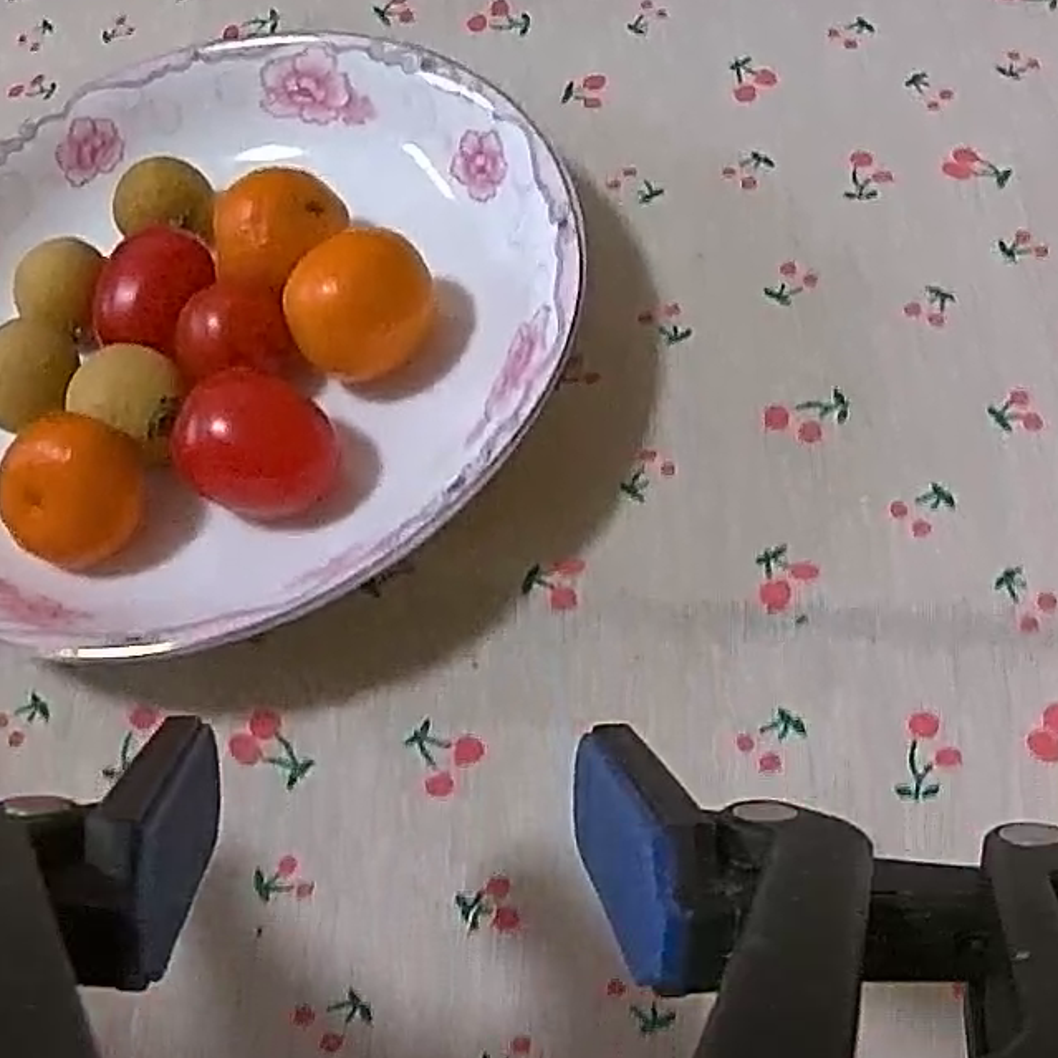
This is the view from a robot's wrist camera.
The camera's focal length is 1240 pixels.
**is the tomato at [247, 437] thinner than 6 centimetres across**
yep

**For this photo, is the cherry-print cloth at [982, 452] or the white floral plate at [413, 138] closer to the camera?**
cherry-print cloth

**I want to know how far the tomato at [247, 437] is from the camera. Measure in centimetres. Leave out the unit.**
25.9

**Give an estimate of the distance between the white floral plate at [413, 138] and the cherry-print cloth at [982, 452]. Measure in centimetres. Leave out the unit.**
16.5

